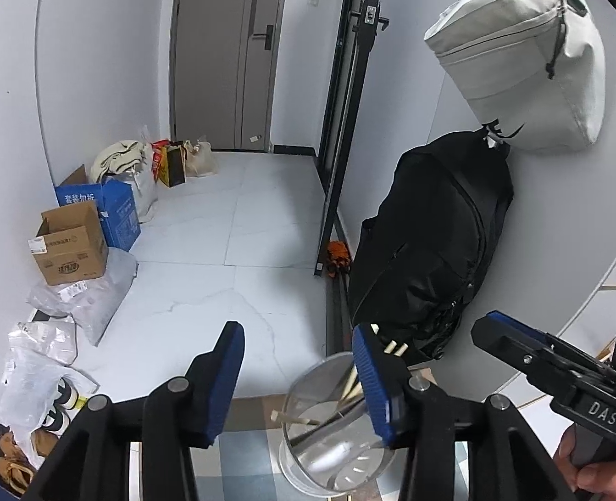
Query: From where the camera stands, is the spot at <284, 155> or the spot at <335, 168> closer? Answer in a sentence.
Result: The nearer to the camera, of the spot at <284, 155> and the spot at <335, 168>, is the spot at <335, 168>.
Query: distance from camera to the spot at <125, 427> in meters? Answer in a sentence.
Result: The spot at <125, 427> lies at roughly 0.06m from the camera.
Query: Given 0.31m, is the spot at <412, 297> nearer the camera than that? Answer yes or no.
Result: no
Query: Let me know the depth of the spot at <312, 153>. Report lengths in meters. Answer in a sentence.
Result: The spot at <312, 153> has a depth from the camera of 2.34m.
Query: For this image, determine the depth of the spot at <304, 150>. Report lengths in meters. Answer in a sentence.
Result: The camera is separated from the spot at <304, 150> by 2.33m.
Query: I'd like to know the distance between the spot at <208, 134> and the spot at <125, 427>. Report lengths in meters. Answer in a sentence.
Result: The actual distance between the spot at <208, 134> and the spot at <125, 427> is close to 2.48m.
